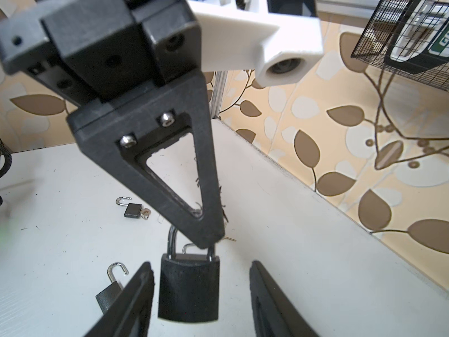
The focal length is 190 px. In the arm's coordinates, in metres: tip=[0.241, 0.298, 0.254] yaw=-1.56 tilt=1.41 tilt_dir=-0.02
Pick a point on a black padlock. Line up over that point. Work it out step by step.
Black padlock: at (189, 288)
Spot straight below the gripper: (200, 272)
Offset right in the picture ≈ -0.005 m
Offset up in the picture ≈ -0.004 m
Picture right, in the arm's axes = (cos(yaw), sin(yaw)) = (cos(-1.56), sin(-1.56)) = (0.011, -1.000)
Picture up, in the arm's axes = (-sin(yaw), cos(yaw)) = (1.000, 0.011)
Move = offset right × picture right + offset up × picture up = -0.005 × (0.011, -1.000) + (-0.004) × (1.000, 0.011) = (-0.004, 0.005) m
New position = tip + move = (0.241, 0.298) + (-0.004, 0.005) = (0.237, 0.303) m
Distance to move = √((-0.004)² + 0.005²) = 0.006 m
Already lined up (within 0.02 m)? 0.006 < 0.02, so yes
